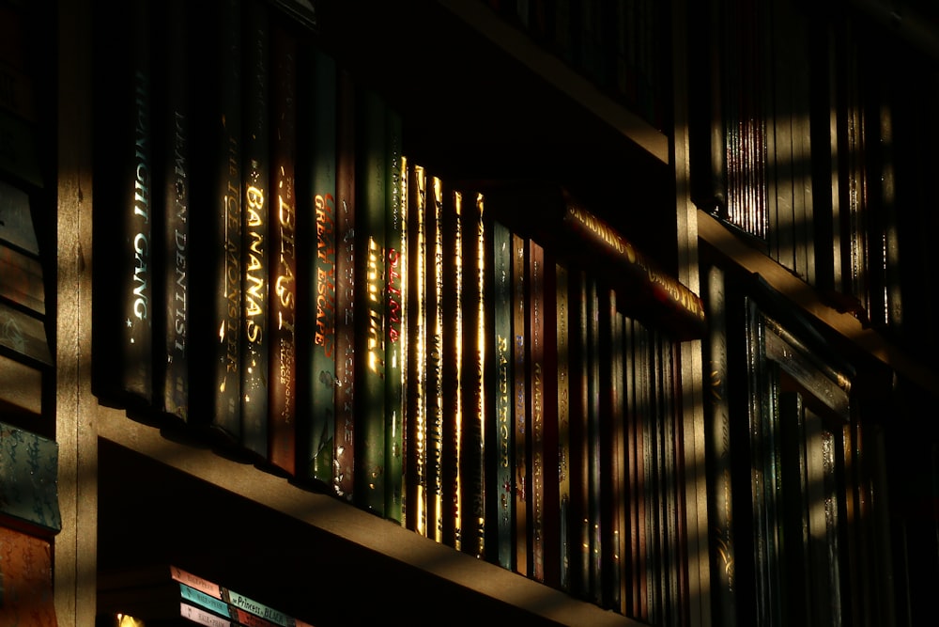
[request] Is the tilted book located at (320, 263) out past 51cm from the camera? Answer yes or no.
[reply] yes
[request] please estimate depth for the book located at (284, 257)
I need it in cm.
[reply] 110.5cm
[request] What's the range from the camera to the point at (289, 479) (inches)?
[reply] 43.3in
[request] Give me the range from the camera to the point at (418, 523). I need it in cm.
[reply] 119.3cm
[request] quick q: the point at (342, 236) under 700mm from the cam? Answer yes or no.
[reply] no
